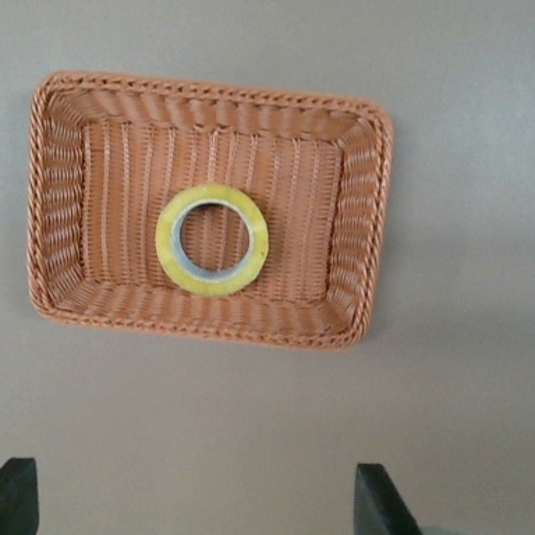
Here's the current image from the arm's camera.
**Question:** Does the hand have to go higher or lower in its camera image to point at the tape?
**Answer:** up

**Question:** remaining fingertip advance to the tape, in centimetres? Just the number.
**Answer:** 38

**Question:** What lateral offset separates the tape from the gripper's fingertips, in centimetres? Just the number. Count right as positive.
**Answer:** -3

